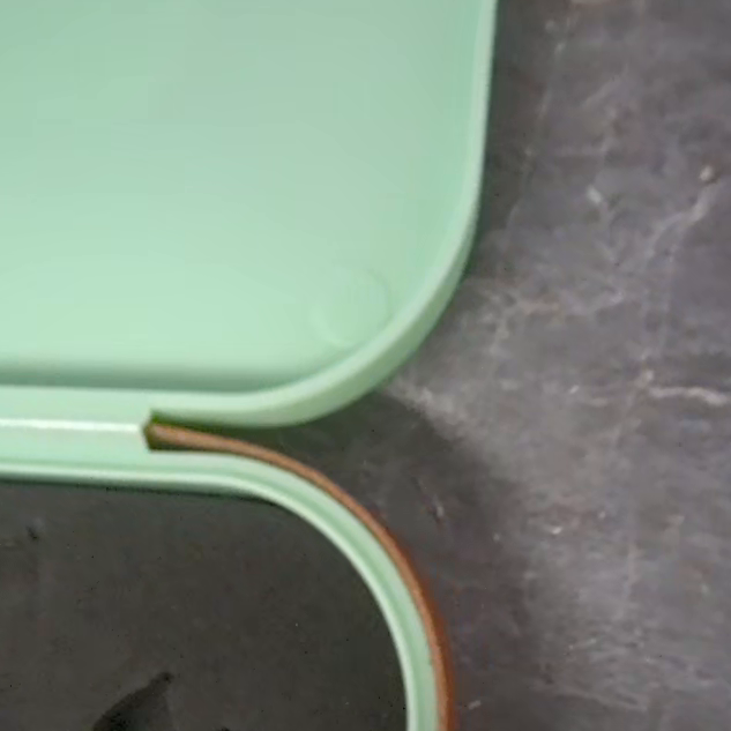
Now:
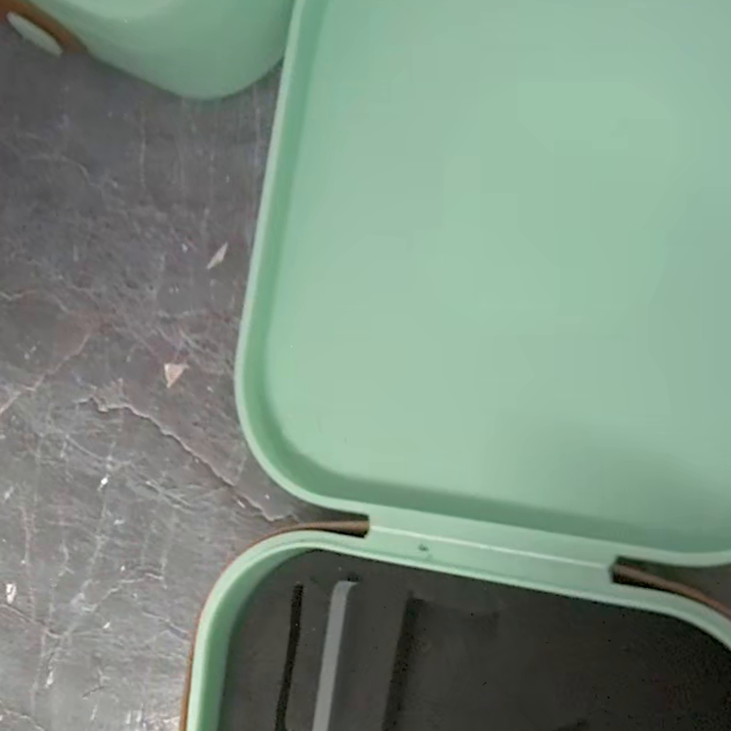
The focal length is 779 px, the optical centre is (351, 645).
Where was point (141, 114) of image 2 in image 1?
out of view
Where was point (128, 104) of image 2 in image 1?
out of view
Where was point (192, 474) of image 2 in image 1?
out of view
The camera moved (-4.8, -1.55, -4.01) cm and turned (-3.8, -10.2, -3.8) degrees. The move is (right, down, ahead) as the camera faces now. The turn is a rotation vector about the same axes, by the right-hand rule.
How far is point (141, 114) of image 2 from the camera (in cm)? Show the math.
Match in image 1: out of view, so can't triangulate
Depth ≈ 17.1 cm
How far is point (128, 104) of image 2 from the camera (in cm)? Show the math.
Match in image 1: out of view, so can't triangulate
Depth ≈ 17.2 cm
